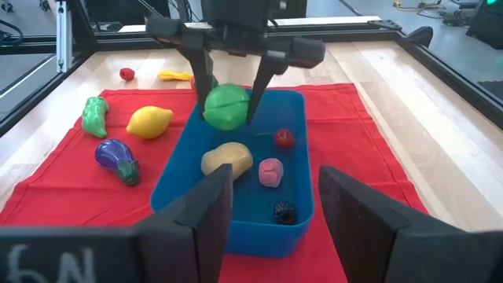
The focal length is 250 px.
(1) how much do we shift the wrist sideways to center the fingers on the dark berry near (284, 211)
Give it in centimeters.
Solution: Probably 2 centimeters to the right.
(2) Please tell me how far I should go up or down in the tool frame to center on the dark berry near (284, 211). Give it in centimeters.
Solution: You'd move 9 centimeters down.
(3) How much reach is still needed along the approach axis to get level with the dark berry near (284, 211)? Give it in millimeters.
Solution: Roughly 106 millimeters.
